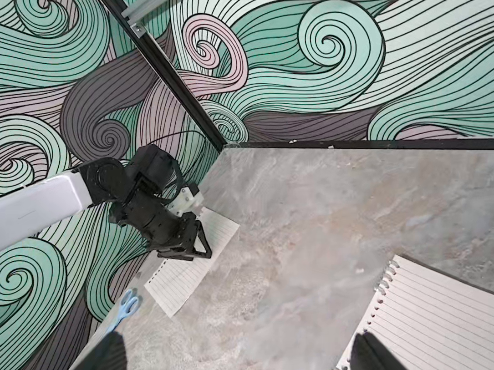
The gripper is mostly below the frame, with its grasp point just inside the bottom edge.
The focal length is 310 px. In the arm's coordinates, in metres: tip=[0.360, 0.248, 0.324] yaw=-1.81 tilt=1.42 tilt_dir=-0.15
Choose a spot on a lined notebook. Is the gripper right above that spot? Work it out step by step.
Lined notebook: at (458, 333)
Where the gripper would land: below the picture
Error right in the picture ≈ 0.089 m
Error up in the picture ≈ 0.126 m
Picture right, in the arm's axes = (cos(yaw), sin(yaw)) = (cos(-1.81), sin(-1.81)) = (-0.237, -0.972)
Picture up, in the arm's axes = (-sin(yaw), cos(yaw)) = (0.972, -0.237)
Move = error right · picture right + error up · picture up = 0.089 · (-0.237, -0.972) + 0.126 · (0.972, -0.237) = (0.101, -0.116) m
New position = tip + move = (0.360, 0.248) + (0.101, -0.116) = (0.461, 0.132) m
Length of the move = √(0.101² + (-0.116)²) = 0.154 m
Lined up (within 0.02 m)? 0.154 ≥ 0.02, so no
